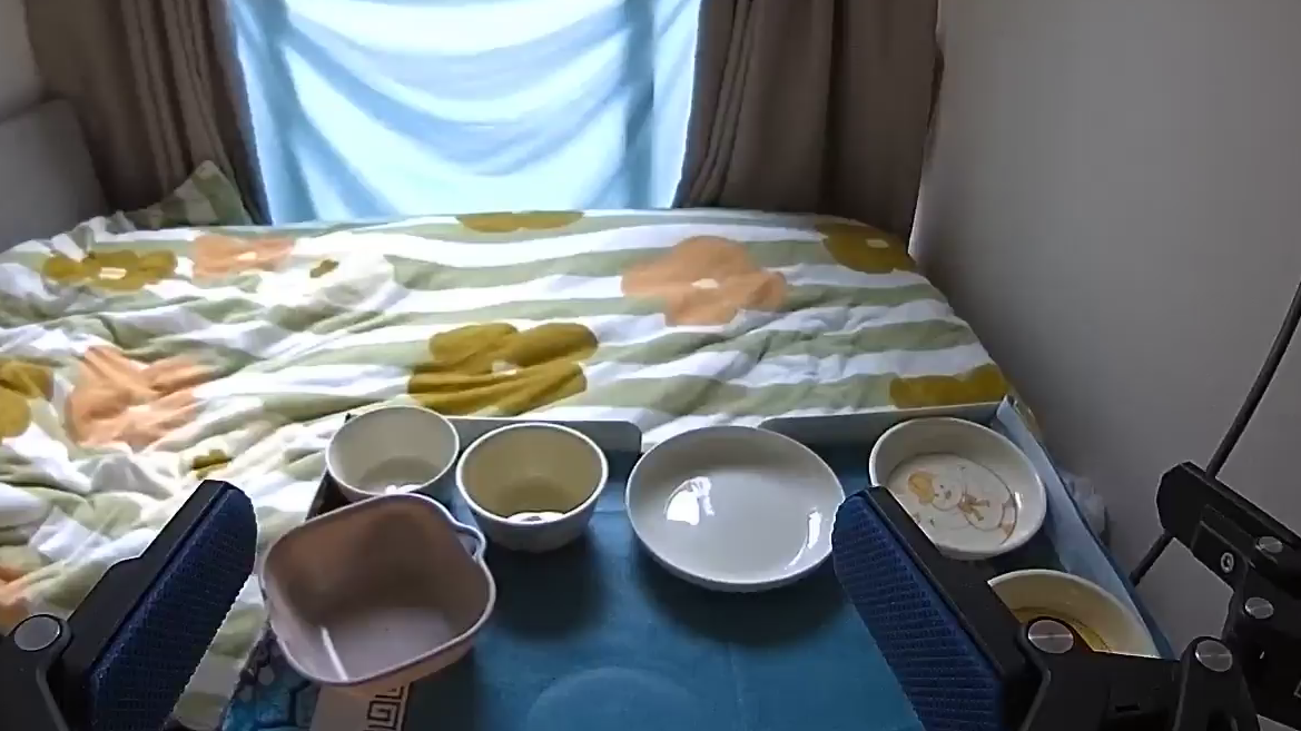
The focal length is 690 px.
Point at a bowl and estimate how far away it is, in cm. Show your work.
Position in the image: (532, 478)
Edge pixels: (457, 487), (602, 487)
Size in the image = 602 - 457 = 145 px
Real size ≈ 11.2 cm
Distance from the camera = focal length * real size / size in the image = 690 * 11.2 / 145 = 53.3 cm
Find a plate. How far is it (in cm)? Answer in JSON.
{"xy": [736, 509], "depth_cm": 53.3}
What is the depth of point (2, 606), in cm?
59.2
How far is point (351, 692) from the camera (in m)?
0.395
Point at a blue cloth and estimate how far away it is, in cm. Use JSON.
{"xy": [501, 82], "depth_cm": 159.4}
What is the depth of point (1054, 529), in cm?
44.6
